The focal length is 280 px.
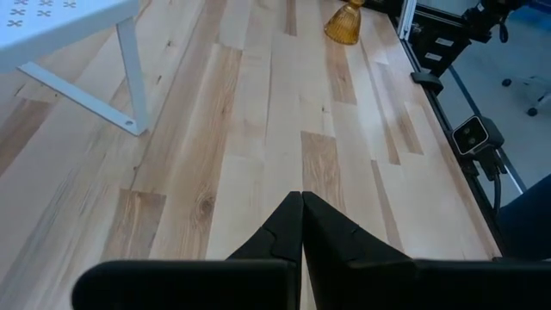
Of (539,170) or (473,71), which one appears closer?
(539,170)

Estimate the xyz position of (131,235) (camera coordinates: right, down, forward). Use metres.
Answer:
(-0.122, 0.065, 0.231)

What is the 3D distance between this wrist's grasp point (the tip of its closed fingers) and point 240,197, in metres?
0.176

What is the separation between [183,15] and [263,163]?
0.988ft

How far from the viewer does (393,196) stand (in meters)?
0.330

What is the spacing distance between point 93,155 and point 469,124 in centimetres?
46.8

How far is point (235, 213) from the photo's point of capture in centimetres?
26.8

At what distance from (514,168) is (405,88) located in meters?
1.994

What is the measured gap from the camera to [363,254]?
60mm

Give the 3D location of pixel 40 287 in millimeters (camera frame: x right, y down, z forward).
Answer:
(-169, 92, 196)

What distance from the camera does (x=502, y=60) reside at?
2.971 meters

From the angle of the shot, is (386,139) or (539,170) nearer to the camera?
(386,139)

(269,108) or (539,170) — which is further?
(539,170)

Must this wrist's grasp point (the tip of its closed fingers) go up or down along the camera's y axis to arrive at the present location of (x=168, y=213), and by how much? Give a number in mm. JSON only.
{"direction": "down", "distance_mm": 31}

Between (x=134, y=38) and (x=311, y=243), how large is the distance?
210 millimetres

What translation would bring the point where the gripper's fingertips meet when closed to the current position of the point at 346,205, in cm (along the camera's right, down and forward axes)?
(6.6, 3.3, 19.6)

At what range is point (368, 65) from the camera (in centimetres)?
49.6

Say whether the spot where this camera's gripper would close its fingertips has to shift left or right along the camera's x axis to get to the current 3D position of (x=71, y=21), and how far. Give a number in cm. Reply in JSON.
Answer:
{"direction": "left", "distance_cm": 13.0}

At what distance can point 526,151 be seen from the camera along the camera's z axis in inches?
80.89

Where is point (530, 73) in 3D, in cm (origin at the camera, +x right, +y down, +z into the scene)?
(271.2, -90.5, 295.1)

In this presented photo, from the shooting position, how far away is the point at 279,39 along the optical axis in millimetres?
476

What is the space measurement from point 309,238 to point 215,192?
0.200 metres

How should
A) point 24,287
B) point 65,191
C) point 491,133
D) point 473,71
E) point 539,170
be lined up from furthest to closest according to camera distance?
point 473,71 > point 539,170 > point 491,133 > point 65,191 > point 24,287

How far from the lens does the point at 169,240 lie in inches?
9.34

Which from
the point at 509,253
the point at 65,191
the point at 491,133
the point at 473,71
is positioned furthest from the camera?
the point at 473,71

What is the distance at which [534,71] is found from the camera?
9.856 feet

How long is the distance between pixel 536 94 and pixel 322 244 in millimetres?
3677
